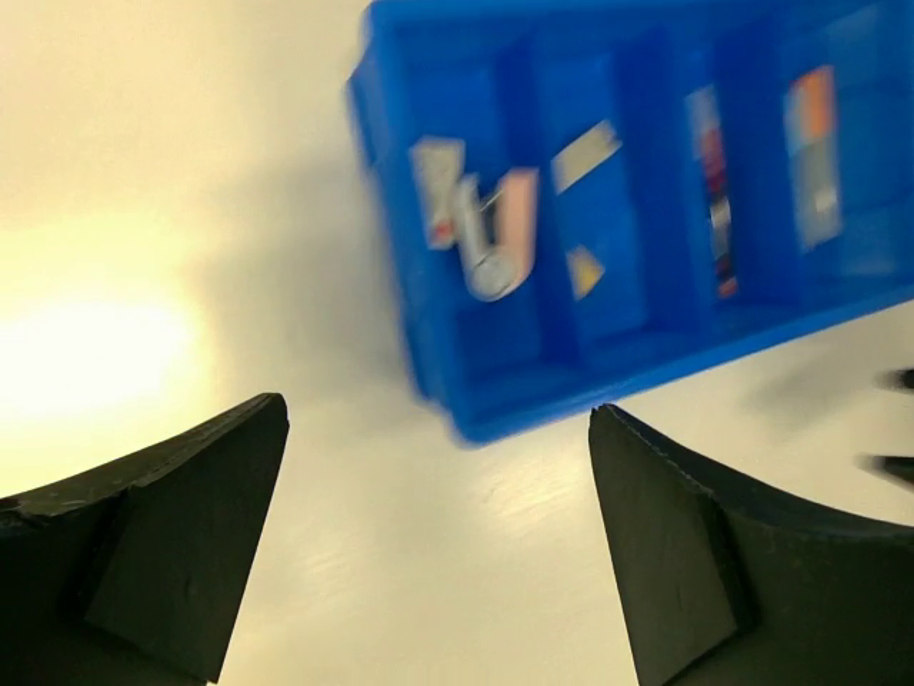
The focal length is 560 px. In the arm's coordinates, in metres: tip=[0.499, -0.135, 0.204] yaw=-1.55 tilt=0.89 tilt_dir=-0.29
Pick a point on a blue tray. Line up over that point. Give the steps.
Blue tray: pixel (511, 77)
Spot straight below the gripper: (334, 360)
Offset right in the picture ≈ 0.094 m
Offset up in the picture ≈ 0.160 m
Picture right, in the arm's axes = (cos(yaw), sin(yaw)) = (cos(-1.55), sin(-1.55)) = (0.021, -1.000)
Picture up, in the arm's axes = (-sin(yaw), cos(yaw)) = (1.000, 0.021)
Move = offset right * picture right + offset up * picture up = 0.094 * (0.021, -1.000) + 0.160 * (1.000, 0.021) = (0.162, -0.091) m
Target = tip + move = (0.499, -0.135) + (0.162, -0.091) = (0.661, -0.226) m
Length of the move = sqrt(0.162^2 + (-0.091)^2) = 0.186 m
Lined up to begin with (within 0.02 m)? 0.186 >= 0.02, so no
